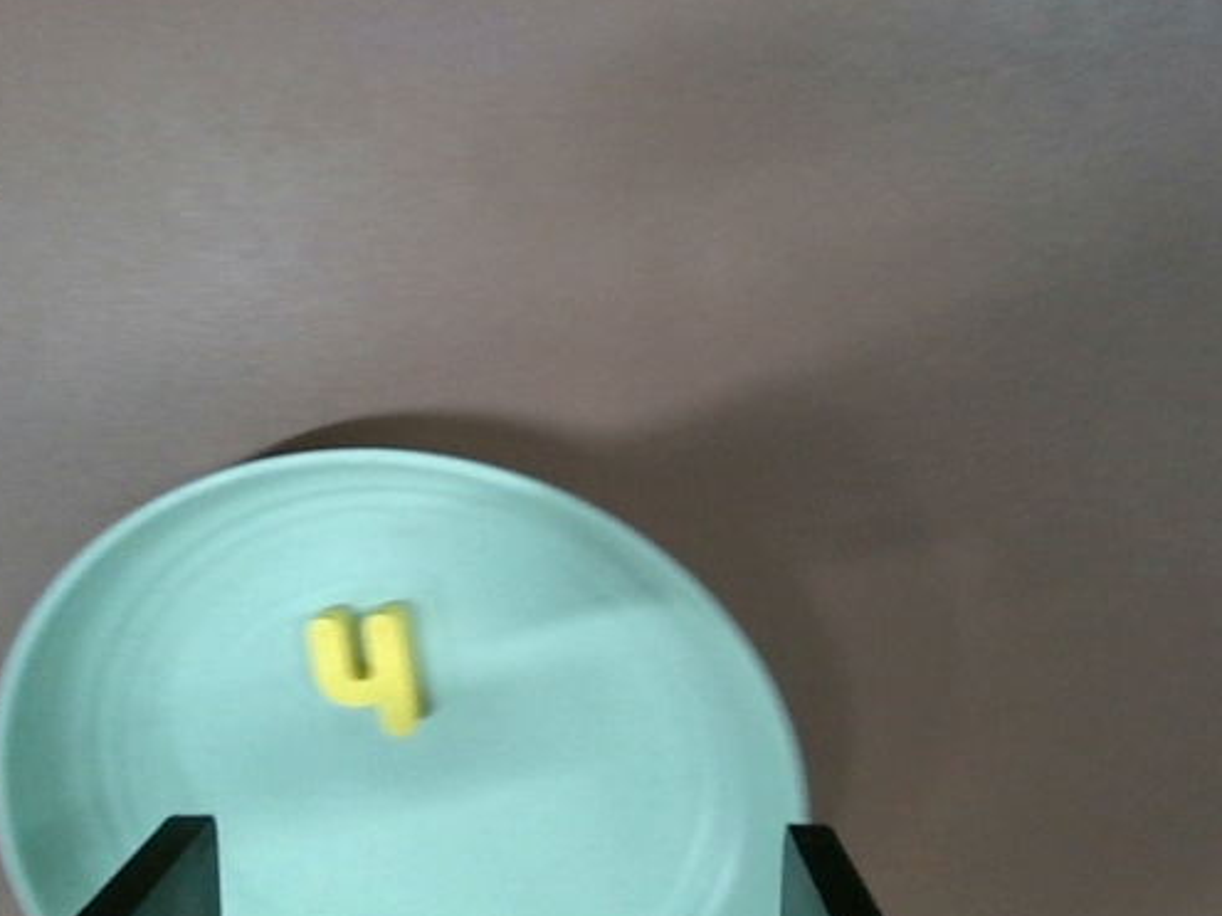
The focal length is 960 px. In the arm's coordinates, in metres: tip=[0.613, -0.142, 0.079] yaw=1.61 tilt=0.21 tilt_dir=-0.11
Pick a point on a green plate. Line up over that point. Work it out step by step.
Green plate: at (581, 897)
Where the gripper would land: (532, 662)
Error right in the image ≈ 0.012 m
Error up in the image ≈ -0.073 m
Image right, in the arm's axes = (cos(yaw), sin(yaw)) = (cos(1.61), sin(1.61)) = (-0.039, 0.999)
Image up, in the arm's axes = (-sin(yaw), cos(yaw)) = (-0.999, -0.039)
Move = error right × image right + error up × image up = 0.012 × (-0.039, 0.999) + (-0.073) × (-0.999, -0.039) = (0.072, 0.015) m
Goal = tip + move = (0.613, -0.142) + (0.072, 0.015) = (0.685, -0.127) m
Distance to move = √(0.072² + 0.015²) = 0.074 m
Lined up before the move (within 0.02 m)? 0.074 ≥ 0.02, so no
